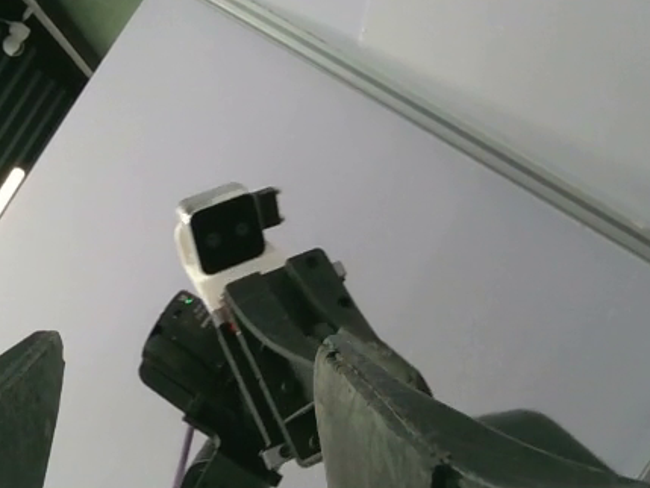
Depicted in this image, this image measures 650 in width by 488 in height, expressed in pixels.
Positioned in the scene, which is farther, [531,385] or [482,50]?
[531,385]

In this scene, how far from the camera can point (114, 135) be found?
96.7cm

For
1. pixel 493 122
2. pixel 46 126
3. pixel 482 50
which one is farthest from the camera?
pixel 46 126

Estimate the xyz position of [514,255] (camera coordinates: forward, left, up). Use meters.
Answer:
(0.985, -0.258, -0.017)

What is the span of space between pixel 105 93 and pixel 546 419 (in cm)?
90.5

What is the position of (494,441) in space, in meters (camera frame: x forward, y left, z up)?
(0.089, -0.021, -0.026)

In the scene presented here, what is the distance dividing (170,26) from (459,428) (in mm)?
994

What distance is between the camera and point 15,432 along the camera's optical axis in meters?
0.10

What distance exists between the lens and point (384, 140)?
989 millimetres

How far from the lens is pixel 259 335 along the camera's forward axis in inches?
12.62

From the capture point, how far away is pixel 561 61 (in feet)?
2.34

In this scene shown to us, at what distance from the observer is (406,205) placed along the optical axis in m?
0.98

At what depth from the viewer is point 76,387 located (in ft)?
3.06

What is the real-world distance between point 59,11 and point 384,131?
212.1cm

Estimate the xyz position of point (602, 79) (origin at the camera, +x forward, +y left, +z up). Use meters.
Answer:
(0.704, -0.263, 0.160)

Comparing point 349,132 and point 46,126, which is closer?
point 349,132

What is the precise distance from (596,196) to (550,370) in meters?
0.24

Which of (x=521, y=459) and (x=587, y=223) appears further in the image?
(x=587, y=223)

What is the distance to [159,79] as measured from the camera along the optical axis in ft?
3.21

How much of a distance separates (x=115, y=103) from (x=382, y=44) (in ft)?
1.31

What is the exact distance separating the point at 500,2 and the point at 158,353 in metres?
0.48

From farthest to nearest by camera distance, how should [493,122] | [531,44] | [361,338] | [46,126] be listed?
[46,126]
[493,122]
[531,44]
[361,338]

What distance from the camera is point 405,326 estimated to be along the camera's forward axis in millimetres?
969
